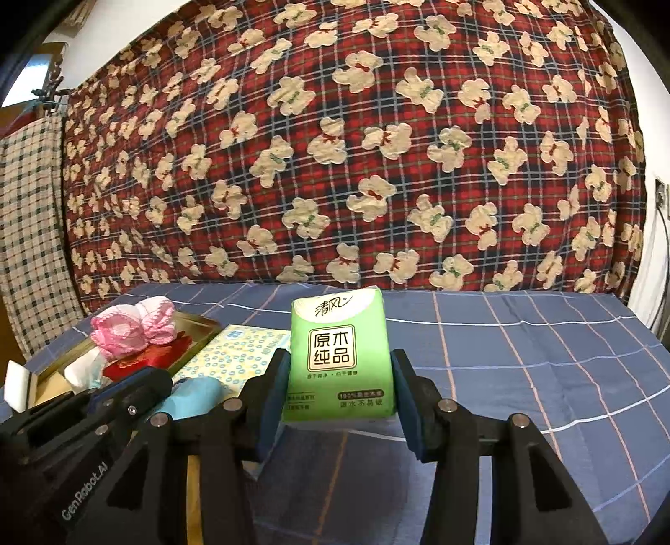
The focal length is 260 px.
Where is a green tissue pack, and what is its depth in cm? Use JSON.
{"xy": [340, 375], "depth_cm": 10.3}
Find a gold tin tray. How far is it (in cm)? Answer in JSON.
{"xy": [196, 326], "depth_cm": 27.7}
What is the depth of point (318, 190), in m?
0.38
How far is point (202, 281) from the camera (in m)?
0.51
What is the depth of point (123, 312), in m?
0.17
